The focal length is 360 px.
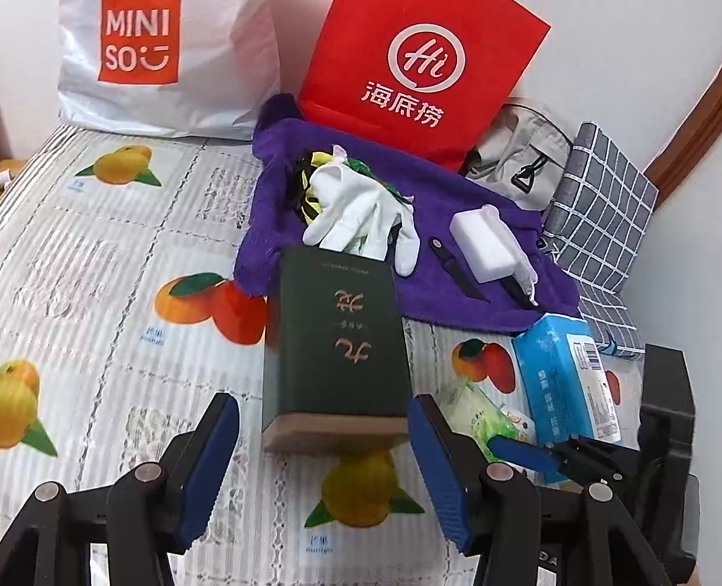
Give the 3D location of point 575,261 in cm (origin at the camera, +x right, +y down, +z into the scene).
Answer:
(32.8, -5.0, 48.5)

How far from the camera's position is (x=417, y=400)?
110mm

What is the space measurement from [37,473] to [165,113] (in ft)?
1.056

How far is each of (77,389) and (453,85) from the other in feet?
1.487

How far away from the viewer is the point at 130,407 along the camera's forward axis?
0.182 metres

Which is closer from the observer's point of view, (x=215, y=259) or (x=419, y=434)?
(x=419, y=434)

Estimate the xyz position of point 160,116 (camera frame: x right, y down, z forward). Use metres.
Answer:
(-0.190, -0.177, 0.285)

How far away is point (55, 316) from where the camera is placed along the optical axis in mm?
185

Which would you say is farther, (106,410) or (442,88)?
(442,88)

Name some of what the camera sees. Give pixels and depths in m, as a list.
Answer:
- red paper bag (424, 52): 0.327 m
- checked cushion (602, 206): 0.432 m
- table (105, 277): 0.219 m
- Miniso bag (164, 17): 0.195 m
- grey backpack (525, 159): 0.456 m

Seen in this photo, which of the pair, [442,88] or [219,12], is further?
[442,88]

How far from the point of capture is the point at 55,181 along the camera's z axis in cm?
23.6

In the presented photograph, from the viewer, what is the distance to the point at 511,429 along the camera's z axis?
0.860 feet

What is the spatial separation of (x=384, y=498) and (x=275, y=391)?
115mm

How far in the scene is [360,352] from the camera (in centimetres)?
20.1

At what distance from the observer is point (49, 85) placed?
34.1 centimetres

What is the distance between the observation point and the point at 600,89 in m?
0.458

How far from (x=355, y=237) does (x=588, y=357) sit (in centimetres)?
26.2
